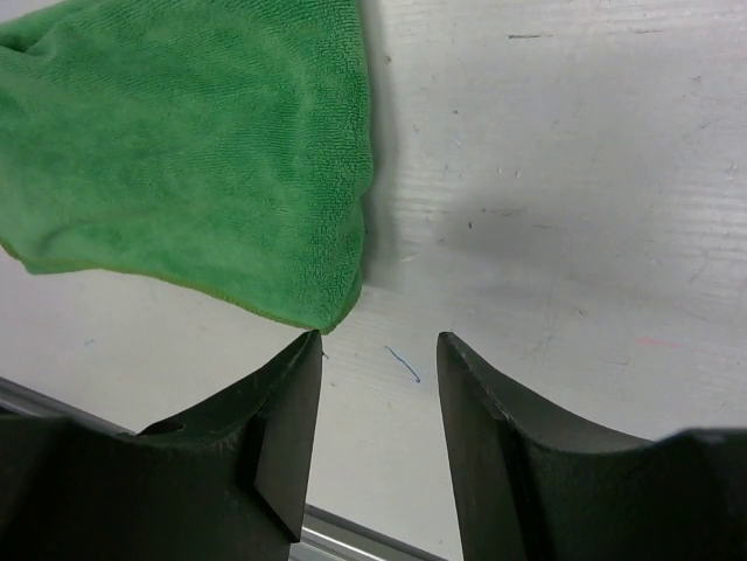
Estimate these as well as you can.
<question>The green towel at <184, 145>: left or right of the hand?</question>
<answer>left</answer>
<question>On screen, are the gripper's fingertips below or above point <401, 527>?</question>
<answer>above</answer>
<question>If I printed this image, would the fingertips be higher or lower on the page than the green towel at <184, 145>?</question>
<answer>lower</answer>
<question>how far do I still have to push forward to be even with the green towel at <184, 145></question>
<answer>3.5 inches</answer>
